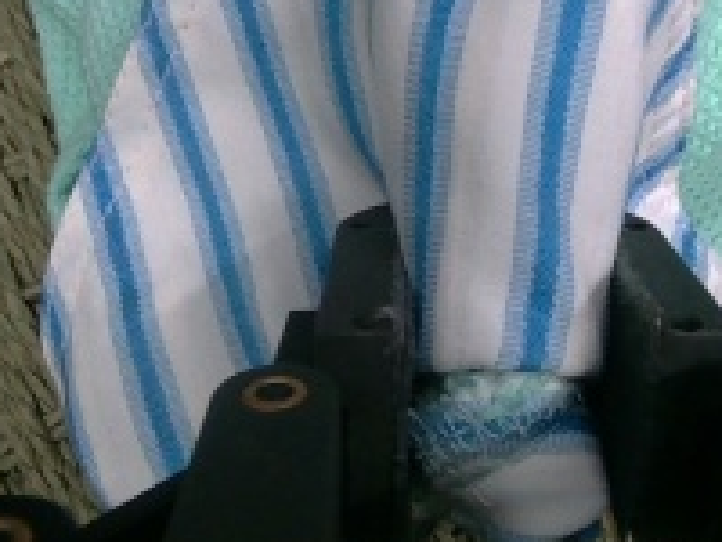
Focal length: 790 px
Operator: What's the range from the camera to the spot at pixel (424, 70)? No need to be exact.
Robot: That's 0.08 m.
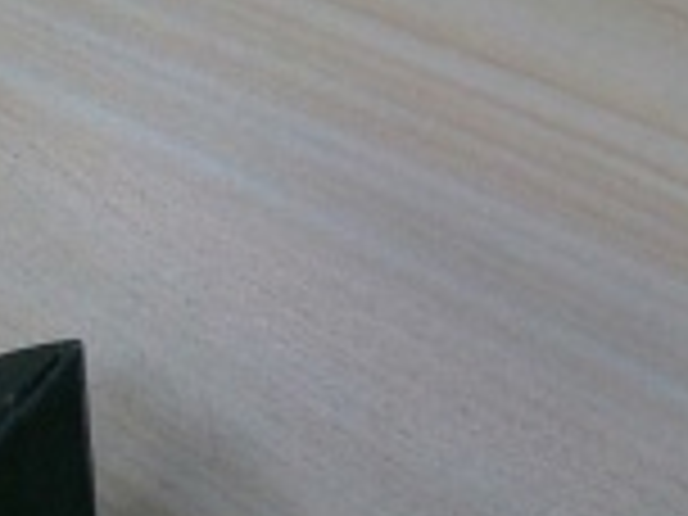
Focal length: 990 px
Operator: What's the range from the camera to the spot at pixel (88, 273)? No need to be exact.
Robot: That's 0.12 m.
